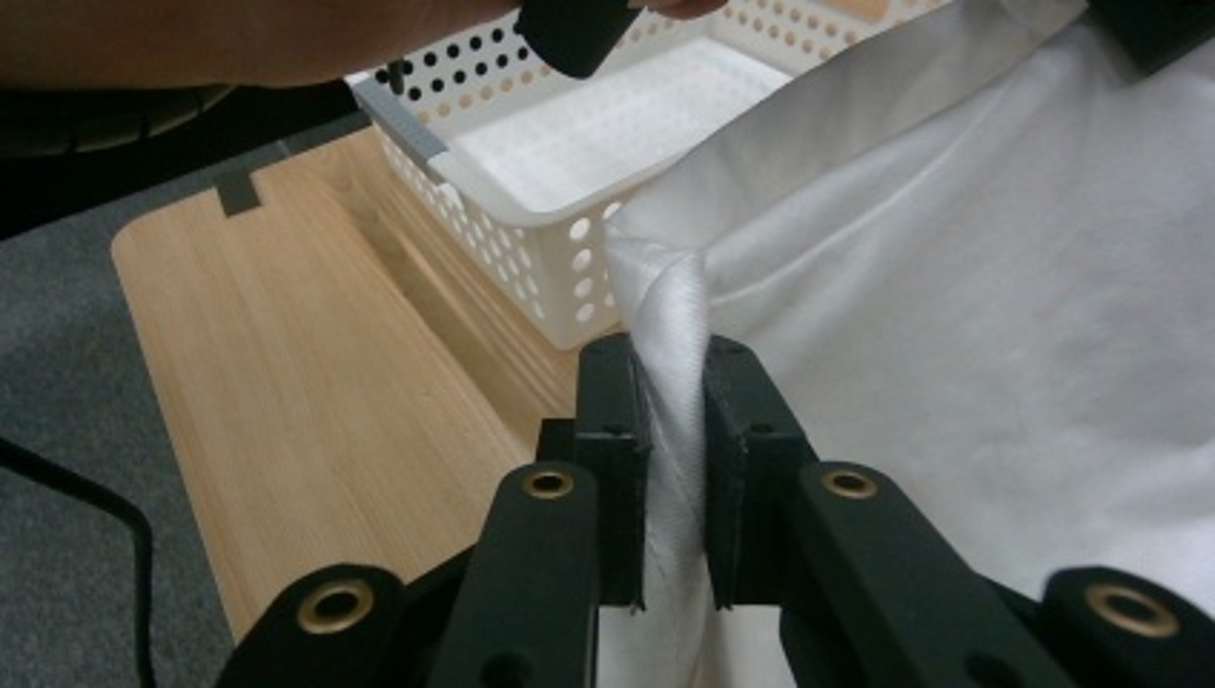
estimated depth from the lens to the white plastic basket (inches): 14.5
